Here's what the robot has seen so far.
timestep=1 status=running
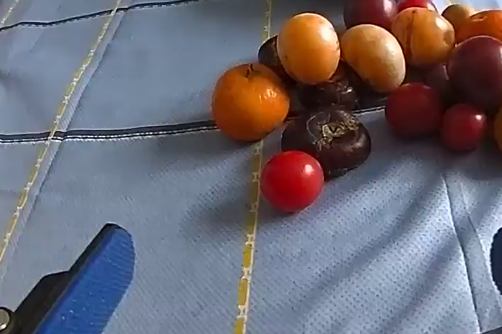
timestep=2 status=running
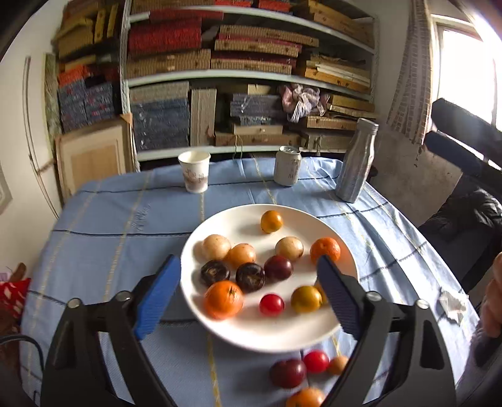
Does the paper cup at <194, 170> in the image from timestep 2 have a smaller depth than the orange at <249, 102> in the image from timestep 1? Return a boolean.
false

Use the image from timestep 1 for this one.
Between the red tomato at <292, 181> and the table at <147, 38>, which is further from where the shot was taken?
the table

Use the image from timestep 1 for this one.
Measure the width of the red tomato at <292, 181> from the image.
approx. 1.3 in

